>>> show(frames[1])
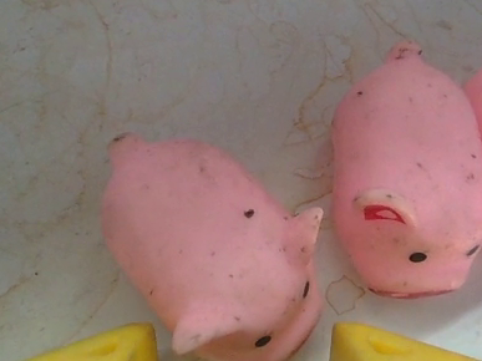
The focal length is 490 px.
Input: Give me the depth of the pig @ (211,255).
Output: 79 millimeters
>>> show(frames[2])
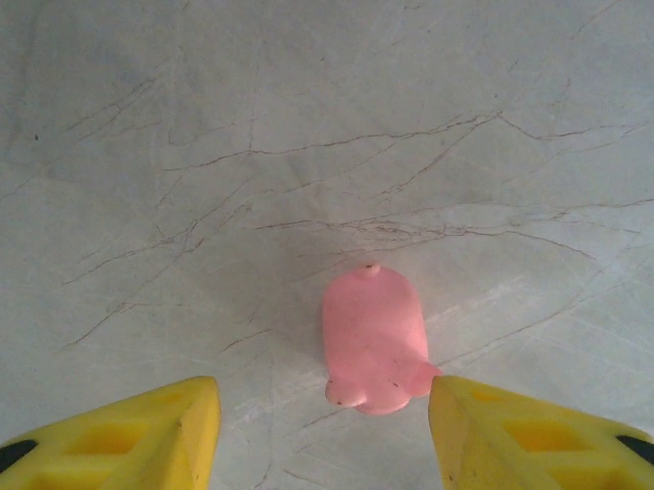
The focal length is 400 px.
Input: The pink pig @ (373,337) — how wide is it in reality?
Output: 31 millimeters
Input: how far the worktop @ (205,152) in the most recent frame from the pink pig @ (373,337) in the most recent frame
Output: 75 millimeters
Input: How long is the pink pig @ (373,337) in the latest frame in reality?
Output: 43 millimeters
